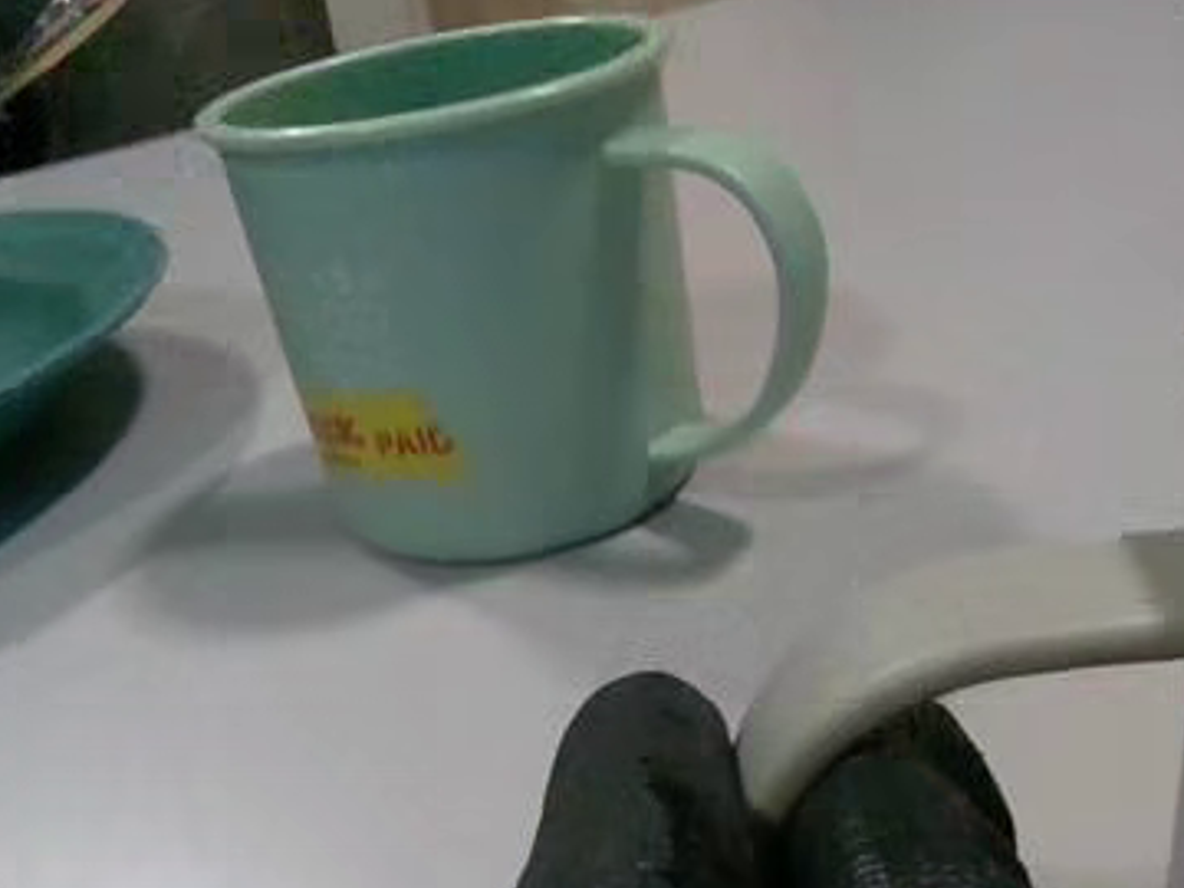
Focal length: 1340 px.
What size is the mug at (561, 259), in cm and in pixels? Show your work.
Actual span ~ 8.7 cm
Edge pixels: (292, 358), (790, 177)
Apparent span = sqrt((790 - 292)**2 + (358 - 177)**2) = 530 px
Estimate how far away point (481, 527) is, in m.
0.23
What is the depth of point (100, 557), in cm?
25.4
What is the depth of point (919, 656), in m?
0.08
